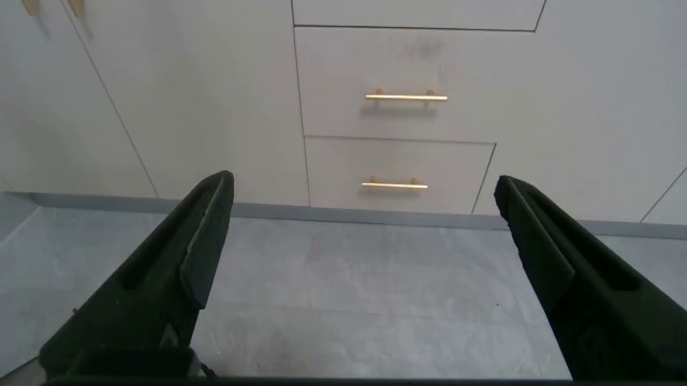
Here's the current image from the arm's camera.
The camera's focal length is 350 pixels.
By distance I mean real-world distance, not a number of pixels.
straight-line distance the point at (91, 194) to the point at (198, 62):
54.0 cm.
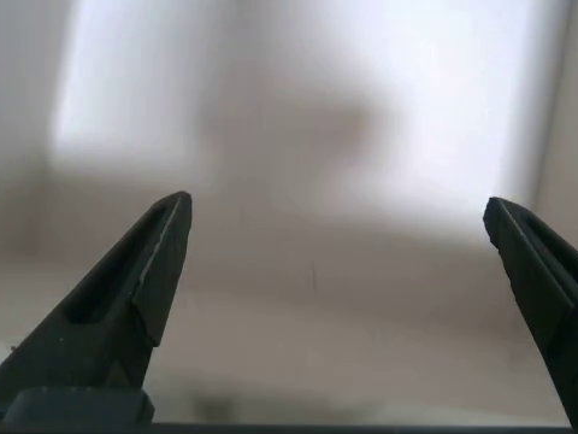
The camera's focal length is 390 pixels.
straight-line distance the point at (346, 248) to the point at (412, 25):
16.4 cm.
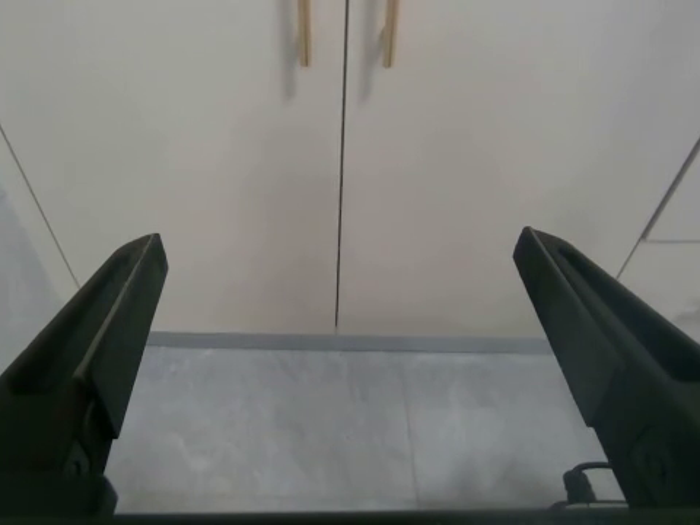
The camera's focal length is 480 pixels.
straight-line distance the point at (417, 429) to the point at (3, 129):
71.0 cm.
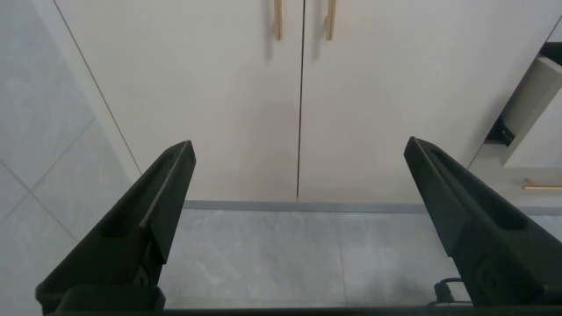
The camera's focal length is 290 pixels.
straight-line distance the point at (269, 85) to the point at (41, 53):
38.6 cm.
